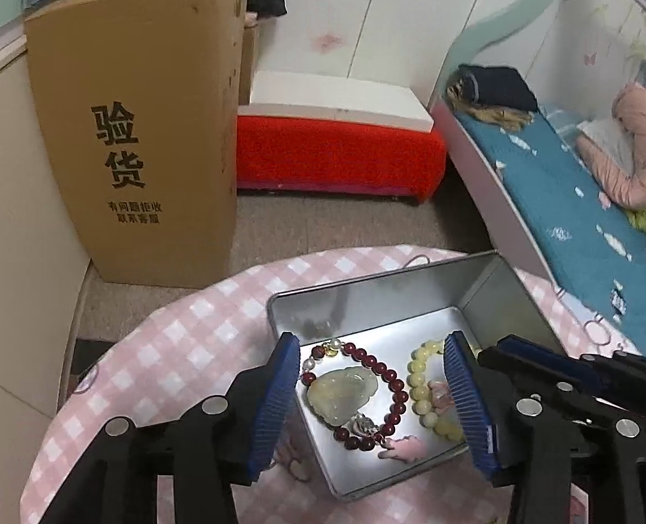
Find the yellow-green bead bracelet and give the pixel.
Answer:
(421, 391)

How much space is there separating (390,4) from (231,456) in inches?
55.55

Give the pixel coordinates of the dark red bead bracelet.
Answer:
(393,385)

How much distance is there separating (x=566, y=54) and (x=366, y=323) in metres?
1.732

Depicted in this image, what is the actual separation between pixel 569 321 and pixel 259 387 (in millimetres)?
286

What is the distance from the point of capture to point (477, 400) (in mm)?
80

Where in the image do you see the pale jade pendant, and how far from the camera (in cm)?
[342, 391], 18.8 cm

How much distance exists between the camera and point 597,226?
0.862 m

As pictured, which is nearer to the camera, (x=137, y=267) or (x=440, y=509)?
(x=440, y=509)

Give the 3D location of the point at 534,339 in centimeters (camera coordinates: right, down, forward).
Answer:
(12.2, 4.7, 17.5)

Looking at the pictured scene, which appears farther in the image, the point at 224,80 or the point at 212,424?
the point at 224,80

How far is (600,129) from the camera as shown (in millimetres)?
1040

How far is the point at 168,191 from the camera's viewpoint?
0.753 meters

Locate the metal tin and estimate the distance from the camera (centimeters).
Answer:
(373, 292), 18.2 centimeters

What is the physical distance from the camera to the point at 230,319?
219 millimetres

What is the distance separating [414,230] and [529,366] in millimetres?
1245

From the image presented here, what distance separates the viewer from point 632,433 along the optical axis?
5.2 cm

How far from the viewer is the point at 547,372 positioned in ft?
0.395

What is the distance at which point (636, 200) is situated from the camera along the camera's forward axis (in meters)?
0.893

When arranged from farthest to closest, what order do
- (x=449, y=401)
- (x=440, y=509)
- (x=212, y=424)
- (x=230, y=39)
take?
(x=230, y=39) → (x=449, y=401) → (x=440, y=509) → (x=212, y=424)

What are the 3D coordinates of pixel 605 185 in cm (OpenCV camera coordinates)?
(109.9, -30.3, 101.6)
